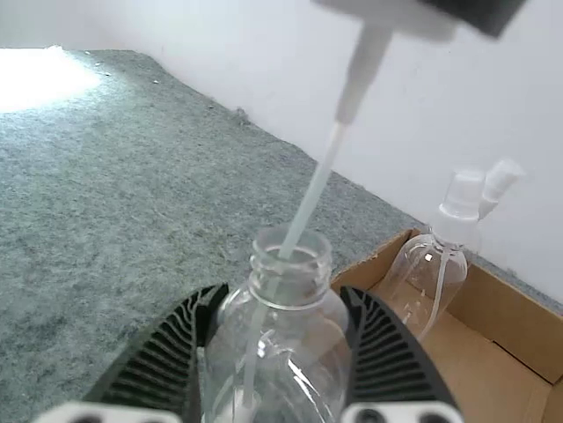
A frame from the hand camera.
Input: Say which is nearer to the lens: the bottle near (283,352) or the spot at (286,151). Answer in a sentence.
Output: Of the spot at (286,151) and the bottle near (283,352), the one nearer the lens is the bottle near (283,352).
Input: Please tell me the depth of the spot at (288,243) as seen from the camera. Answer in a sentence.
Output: Measured from the camera, the spot at (288,243) is 10.8 centimeters away.
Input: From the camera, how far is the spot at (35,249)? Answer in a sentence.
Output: The spot at (35,249) lies at roughly 28.2 centimeters from the camera.
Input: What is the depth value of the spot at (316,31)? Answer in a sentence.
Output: The distance from the camera to the spot at (316,31) comes out to 50.4 centimeters.
